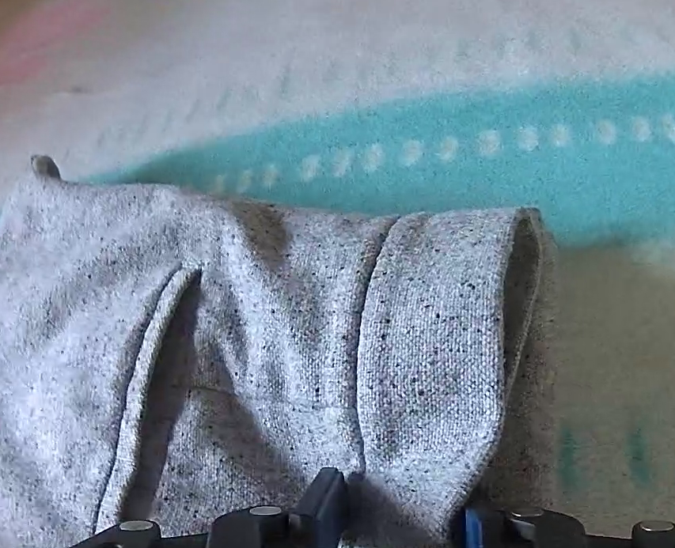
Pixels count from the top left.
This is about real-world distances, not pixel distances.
How far is pixel x=393, y=209 away from pixel x=575, y=158?

Approx. 87 mm

Depth-wise, pixel x=503, y=13 or pixel x=393, y=209: which comes first?

Pixel x=393, y=209

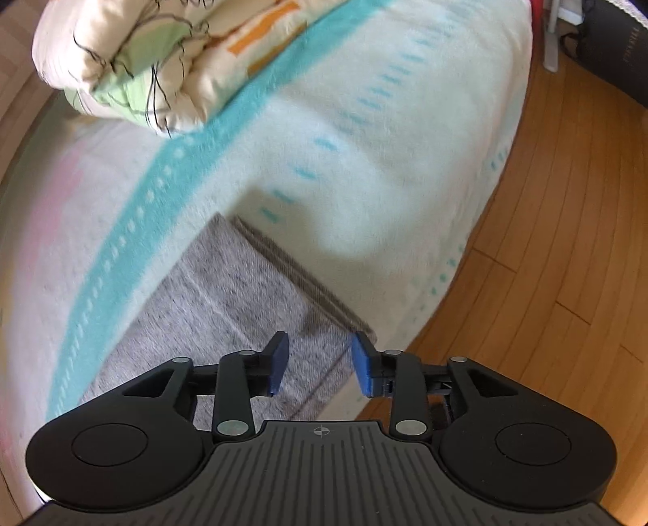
How far is pixel x=202, y=150 away from pixel x=263, y=243?

Approx. 133 mm

Depth-wise, pixel x=263, y=243 or pixel x=202, y=150: which comes first?

Pixel x=263, y=243

